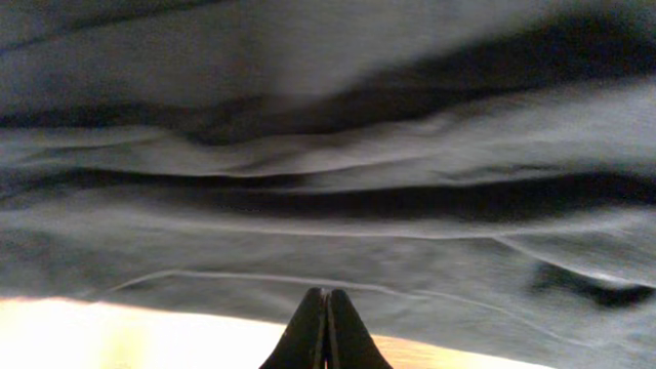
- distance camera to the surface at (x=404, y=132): 5.0in.
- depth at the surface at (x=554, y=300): 5.4in.
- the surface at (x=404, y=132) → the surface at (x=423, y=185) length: 1.1in.
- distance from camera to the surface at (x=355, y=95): 5.3in.
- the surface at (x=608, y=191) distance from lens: 4.7in.
